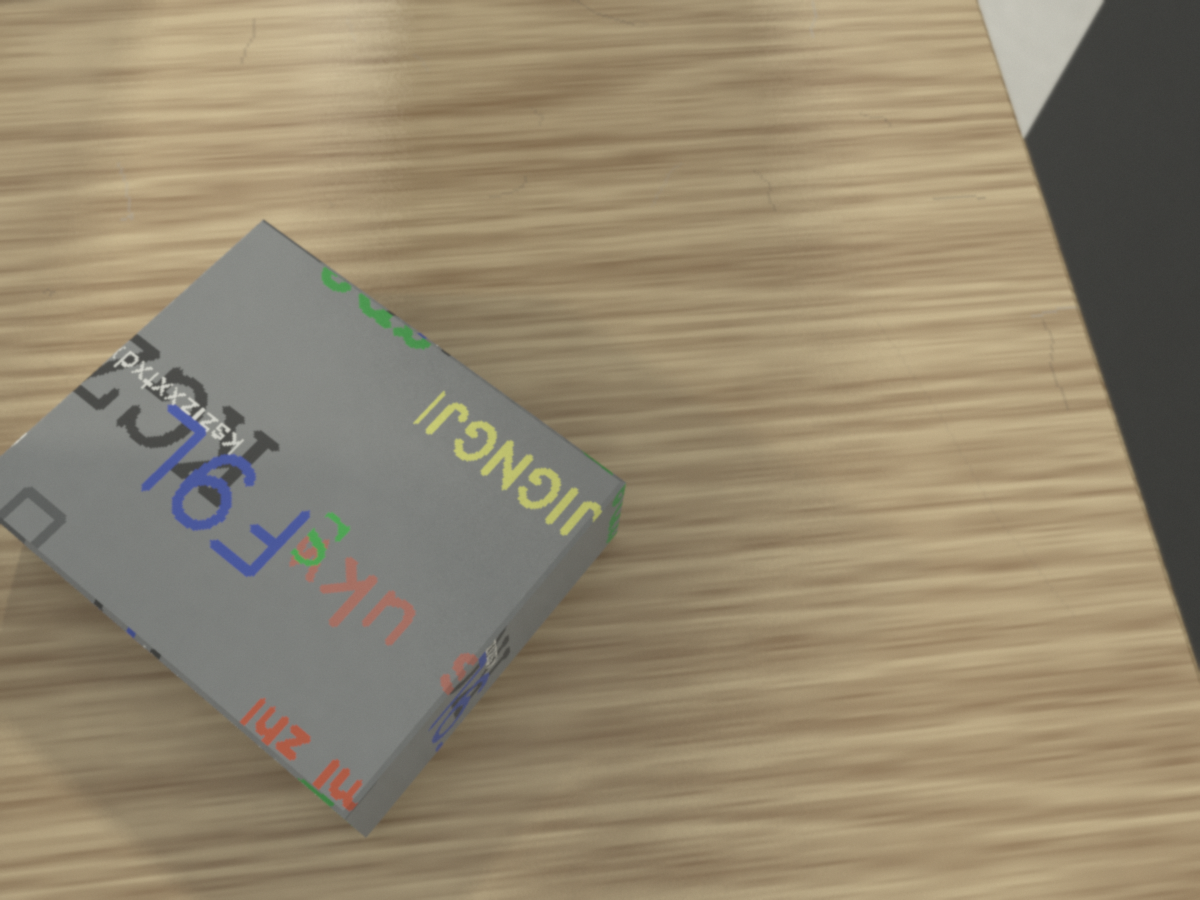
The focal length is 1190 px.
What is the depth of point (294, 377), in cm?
21.4
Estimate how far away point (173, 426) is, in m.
0.209
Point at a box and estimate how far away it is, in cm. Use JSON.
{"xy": [310, 517], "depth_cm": 20.3}
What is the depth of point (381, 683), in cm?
19.2
